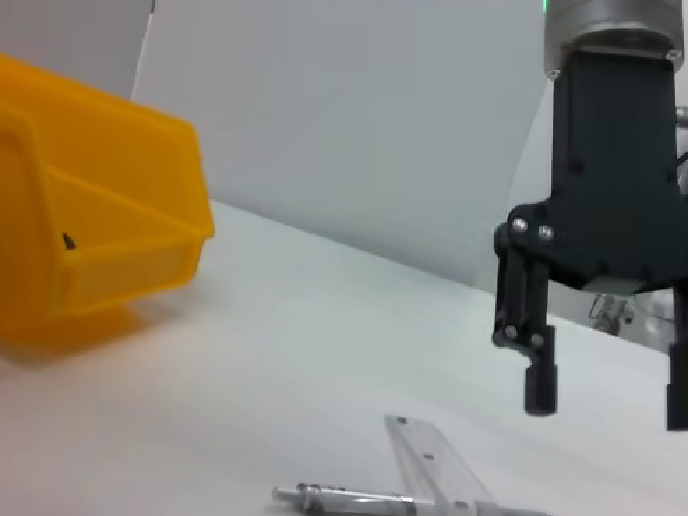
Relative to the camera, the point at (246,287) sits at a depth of sixty-four centimetres.
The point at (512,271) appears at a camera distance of thirty-two centimetres.
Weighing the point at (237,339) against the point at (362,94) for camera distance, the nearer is the point at (237,339).
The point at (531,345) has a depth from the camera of thirty-two centimetres.
